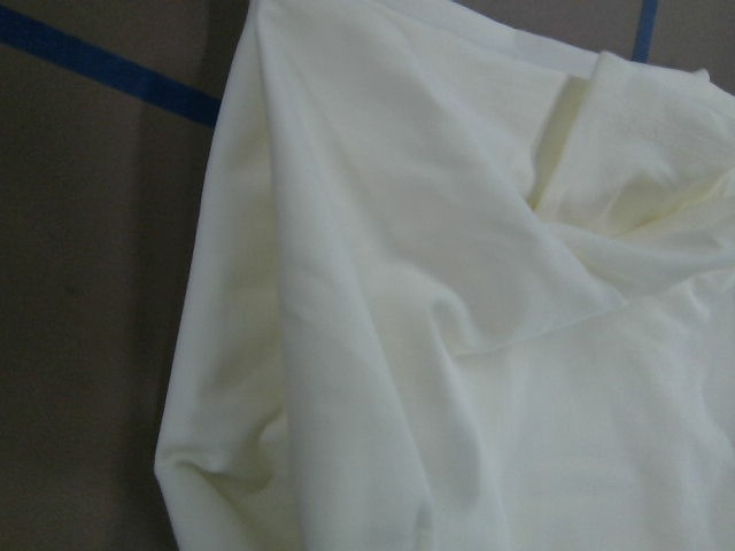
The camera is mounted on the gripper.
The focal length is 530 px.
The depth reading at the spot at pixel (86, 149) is sixteen centimetres.
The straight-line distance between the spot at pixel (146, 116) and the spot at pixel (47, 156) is three centimetres.
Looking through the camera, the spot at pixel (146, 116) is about sixteen centimetres away.
